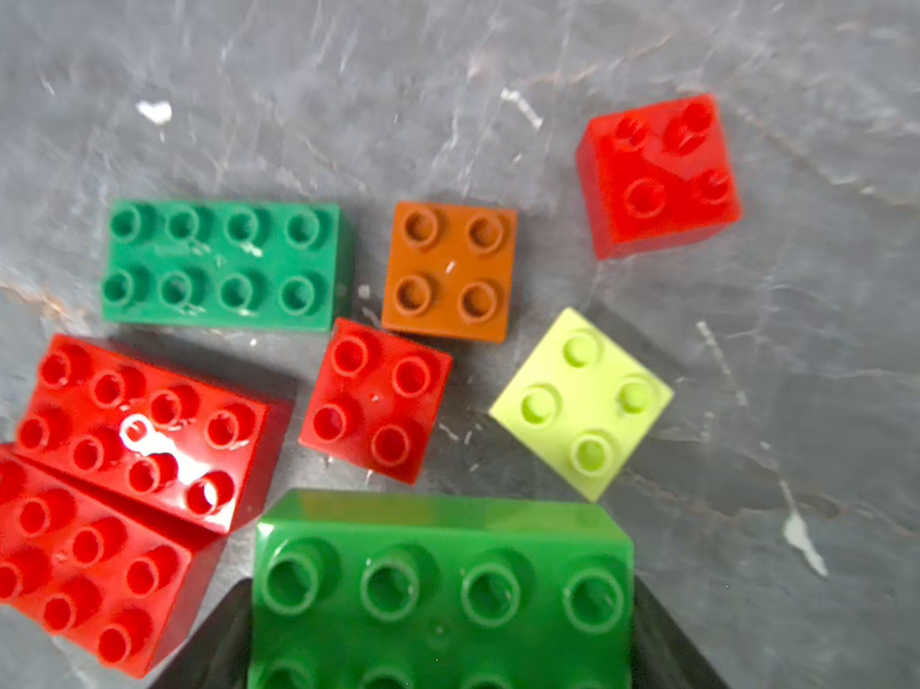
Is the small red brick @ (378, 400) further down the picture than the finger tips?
no
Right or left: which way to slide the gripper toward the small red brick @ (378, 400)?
left
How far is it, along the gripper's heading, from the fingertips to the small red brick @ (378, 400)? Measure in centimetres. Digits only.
3.9
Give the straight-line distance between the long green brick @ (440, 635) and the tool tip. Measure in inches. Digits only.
0.7
